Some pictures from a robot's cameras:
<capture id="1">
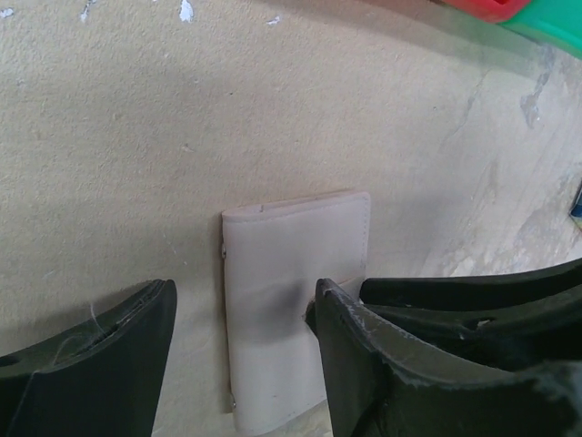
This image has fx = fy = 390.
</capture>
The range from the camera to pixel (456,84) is 23.6 cm.
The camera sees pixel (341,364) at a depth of 10.1 cm.
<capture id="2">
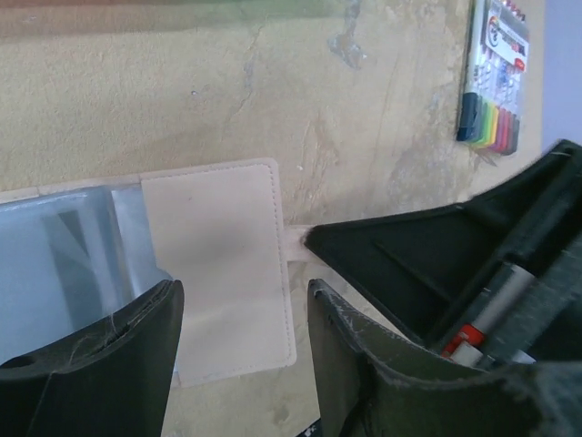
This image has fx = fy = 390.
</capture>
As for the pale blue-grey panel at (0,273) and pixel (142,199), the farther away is pixel (142,199).
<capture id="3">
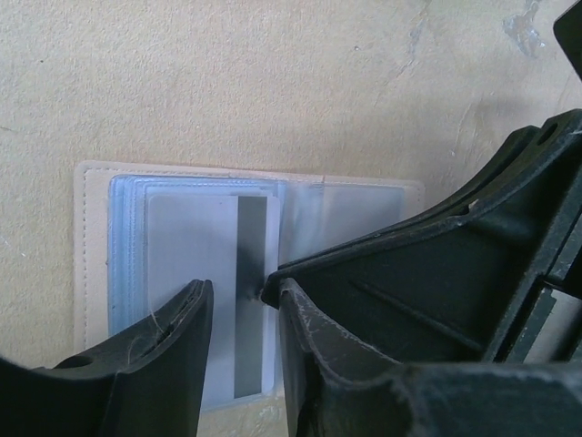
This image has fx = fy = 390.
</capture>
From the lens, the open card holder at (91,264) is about 14.3 cm away.
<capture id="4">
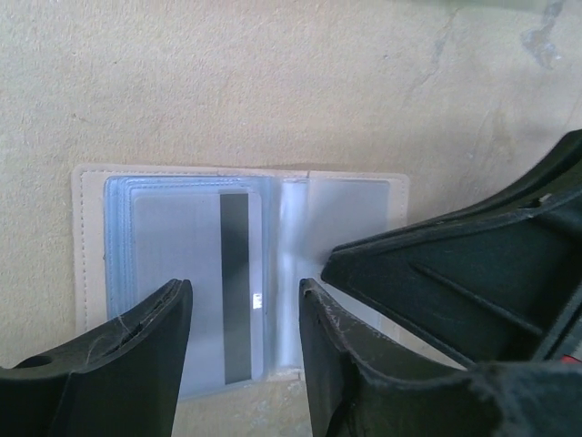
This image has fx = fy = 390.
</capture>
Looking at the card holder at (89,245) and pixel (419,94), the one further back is pixel (419,94).
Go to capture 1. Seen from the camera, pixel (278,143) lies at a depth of 16.7 cm.
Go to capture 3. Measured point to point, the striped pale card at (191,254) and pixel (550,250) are 12.4 cm apart.
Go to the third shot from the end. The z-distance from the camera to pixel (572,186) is 15.4 cm.
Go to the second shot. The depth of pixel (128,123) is 16.9 cm.
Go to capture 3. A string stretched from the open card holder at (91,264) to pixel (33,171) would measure 3.9 cm.
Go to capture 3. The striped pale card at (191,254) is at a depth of 16.0 cm.
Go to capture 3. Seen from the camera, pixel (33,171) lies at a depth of 13.1 cm.
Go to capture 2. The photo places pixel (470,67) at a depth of 35.4 cm.
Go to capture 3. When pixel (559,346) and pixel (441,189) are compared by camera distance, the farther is pixel (441,189).
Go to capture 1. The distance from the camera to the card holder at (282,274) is 17.3 cm.
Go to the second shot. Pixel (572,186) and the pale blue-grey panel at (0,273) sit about 22.1 cm from each other.
